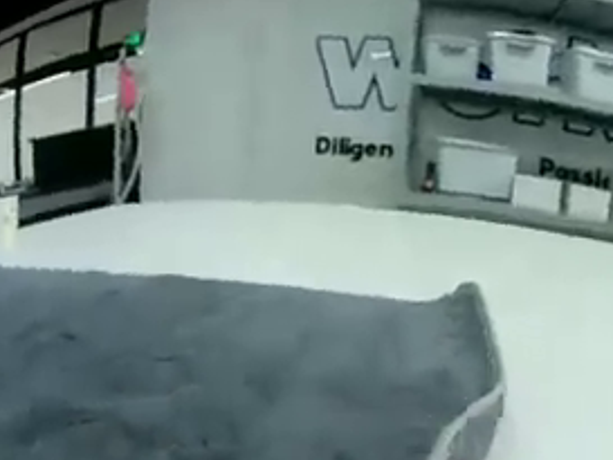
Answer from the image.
closest to lens, the towel at pixel column 144, row 414 or pixel column 535, row 198:
The towel at pixel column 144, row 414
pixel column 310, row 429 distance from viewpoint:
0.7 ft
pixel column 436, row 158 z distance from camera:
7.6 ft
pixel column 517, row 207 distance from lens:
6.8 ft
far object pixel column 508, row 93 vs pixel column 75, row 398:
Pixel column 508, row 93
distance between the towel at pixel column 144, row 414 and pixel column 310, row 429:
0.3 ft
